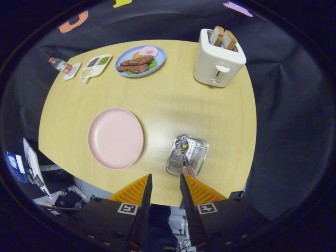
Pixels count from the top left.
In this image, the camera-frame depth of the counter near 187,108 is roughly 0.344m.
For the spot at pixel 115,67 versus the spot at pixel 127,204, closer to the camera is the spot at pixel 127,204.
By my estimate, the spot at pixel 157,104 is 0.350m from the camera.
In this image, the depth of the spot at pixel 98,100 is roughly 0.364m.
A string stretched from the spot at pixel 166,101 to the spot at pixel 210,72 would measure 0.173m.
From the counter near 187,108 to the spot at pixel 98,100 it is 0.332m.
